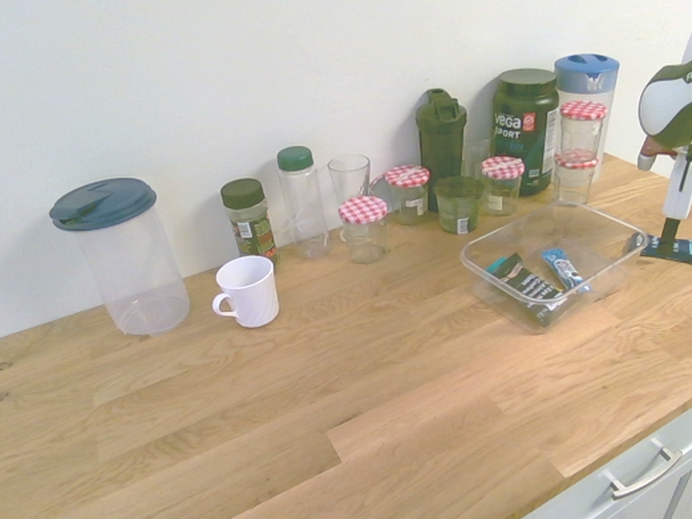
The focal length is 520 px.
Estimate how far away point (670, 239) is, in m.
0.825
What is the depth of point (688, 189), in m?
0.724
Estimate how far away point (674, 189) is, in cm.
73.3
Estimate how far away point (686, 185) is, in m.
0.723
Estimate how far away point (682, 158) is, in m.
0.745
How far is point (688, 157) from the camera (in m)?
0.711
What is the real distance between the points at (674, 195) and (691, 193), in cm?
2.2
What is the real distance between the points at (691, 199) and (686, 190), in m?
0.016
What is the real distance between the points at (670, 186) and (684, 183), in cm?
2.0
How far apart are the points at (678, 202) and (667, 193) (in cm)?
2.0
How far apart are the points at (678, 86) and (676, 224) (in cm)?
26.8
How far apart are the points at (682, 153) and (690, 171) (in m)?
0.048
